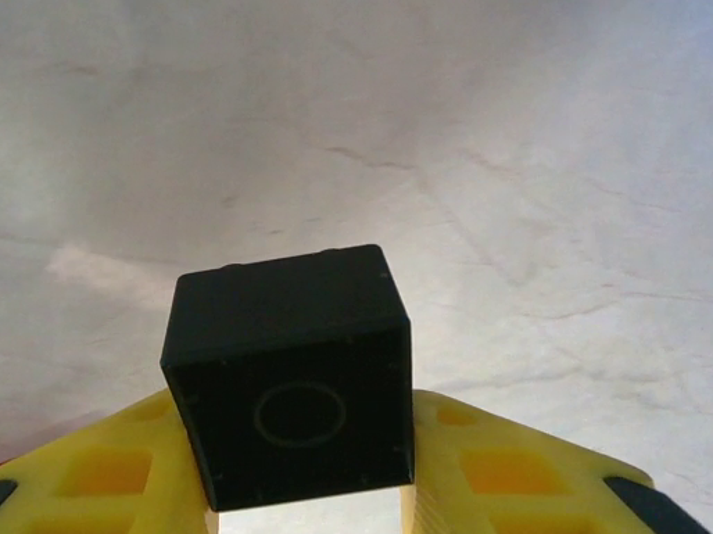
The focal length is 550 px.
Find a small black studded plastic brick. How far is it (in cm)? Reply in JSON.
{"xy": [287, 369], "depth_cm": 7.2}
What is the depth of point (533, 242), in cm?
18.1
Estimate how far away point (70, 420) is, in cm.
16.9
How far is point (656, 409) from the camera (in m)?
0.226
